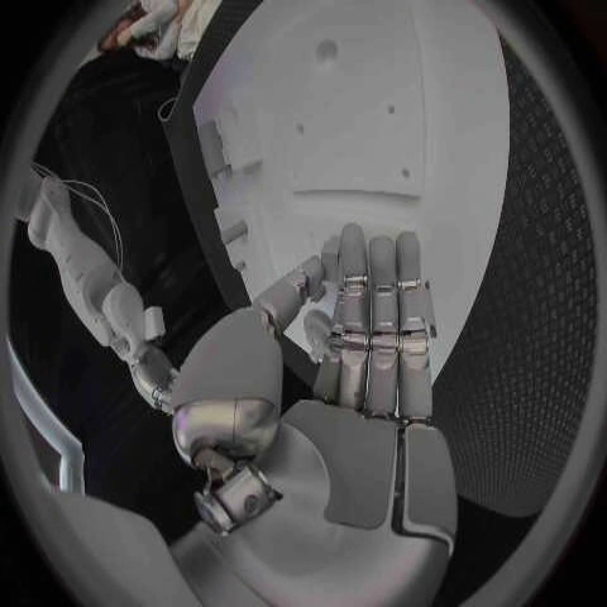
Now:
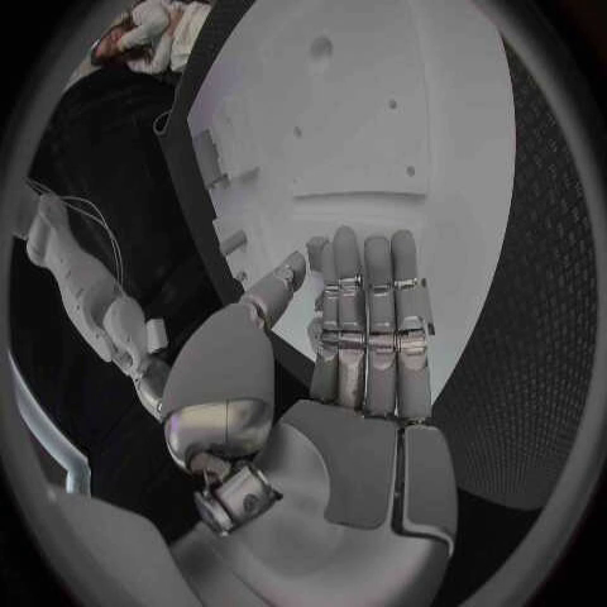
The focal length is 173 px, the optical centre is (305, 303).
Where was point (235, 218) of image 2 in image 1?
[237, 208]
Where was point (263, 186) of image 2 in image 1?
[265, 179]
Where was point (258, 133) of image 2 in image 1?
[263, 127]
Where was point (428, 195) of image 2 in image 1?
[422, 197]
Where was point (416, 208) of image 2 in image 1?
[410, 208]
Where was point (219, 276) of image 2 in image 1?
[218, 265]
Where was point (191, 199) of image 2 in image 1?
[193, 187]
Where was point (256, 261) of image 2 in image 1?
[255, 251]
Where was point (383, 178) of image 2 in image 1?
[380, 179]
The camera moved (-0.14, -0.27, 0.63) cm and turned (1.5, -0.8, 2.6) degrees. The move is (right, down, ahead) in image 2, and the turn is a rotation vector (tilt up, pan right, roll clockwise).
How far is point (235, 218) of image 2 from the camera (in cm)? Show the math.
Match in image 1: (237, 208)
Lens distortion: too large to triangulate
Depth: about 21.9 cm
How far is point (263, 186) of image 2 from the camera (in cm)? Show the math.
Match in image 1: (265, 179)
Lens distortion: too large to triangulate
Depth: about 16.7 cm
